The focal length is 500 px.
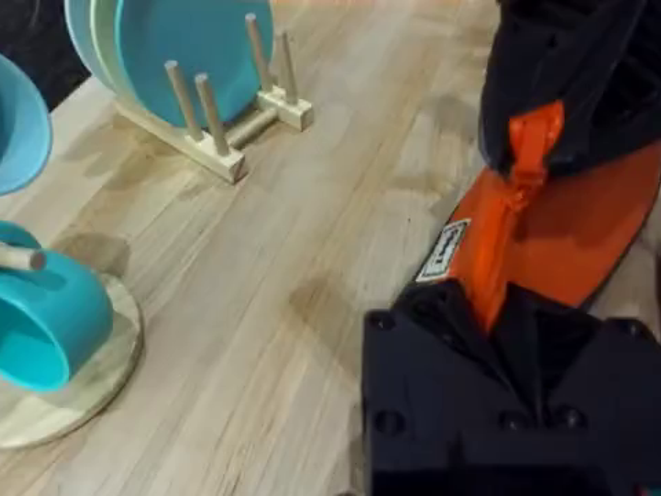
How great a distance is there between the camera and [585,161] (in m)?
0.169

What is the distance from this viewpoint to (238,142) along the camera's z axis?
0.355m

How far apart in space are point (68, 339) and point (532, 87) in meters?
0.197

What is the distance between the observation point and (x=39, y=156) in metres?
0.211

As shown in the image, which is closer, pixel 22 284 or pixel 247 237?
pixel 22 284

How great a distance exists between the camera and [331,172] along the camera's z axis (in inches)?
13.47

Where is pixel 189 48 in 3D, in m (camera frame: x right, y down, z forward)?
(-0.089, -0.125, 0.321)

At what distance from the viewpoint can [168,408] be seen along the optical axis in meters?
0.251

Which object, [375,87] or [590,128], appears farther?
[375,87]

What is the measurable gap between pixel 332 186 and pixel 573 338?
0.206m

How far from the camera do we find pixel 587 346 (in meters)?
0.148

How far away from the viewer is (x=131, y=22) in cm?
29.0

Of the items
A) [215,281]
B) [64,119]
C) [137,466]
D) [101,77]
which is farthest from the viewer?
[64,119]

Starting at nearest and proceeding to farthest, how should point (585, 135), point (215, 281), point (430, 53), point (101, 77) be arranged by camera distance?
point (585, 135) → point (215, 281) → point (101, 77) → point (430, 53)

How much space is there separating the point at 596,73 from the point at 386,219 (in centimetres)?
16.2

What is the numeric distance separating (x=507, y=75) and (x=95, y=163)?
0.952 feet

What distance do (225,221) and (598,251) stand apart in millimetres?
214

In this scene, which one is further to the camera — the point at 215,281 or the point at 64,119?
the point at 64,119

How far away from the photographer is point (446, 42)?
0.429 metres

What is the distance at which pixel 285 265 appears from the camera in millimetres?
298

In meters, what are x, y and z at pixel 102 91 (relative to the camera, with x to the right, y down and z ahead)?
(-0.181, -0.125, 0.409)

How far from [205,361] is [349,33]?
12.52 inches

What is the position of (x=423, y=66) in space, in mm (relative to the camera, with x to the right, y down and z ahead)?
(76, -148, 410)
